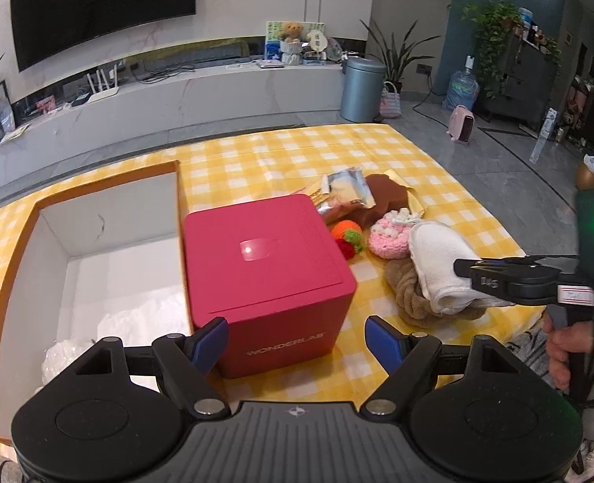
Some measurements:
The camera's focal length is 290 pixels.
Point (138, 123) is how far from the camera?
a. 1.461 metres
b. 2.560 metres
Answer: a
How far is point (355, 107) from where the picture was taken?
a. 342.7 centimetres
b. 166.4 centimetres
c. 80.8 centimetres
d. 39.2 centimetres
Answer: b
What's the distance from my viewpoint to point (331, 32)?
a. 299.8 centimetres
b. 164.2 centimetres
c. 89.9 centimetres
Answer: b
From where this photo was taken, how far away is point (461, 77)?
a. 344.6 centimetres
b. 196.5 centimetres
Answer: b
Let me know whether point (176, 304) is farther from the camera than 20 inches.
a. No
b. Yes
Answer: a
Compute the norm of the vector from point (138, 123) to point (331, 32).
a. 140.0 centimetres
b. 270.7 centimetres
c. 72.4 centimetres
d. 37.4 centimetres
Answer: a
